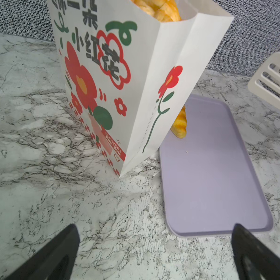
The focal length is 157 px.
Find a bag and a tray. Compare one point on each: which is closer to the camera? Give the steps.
Bag: pixel (112, 101), depth ≈ 19.8 cm
Tray: pixel (213, 181), depth ≈ 37.8 cm
Comparison: 19.8 < 37.8
Closer to the camera: bag
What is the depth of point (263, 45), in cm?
66.7
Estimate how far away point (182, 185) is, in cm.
34.9
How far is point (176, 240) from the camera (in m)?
0.292
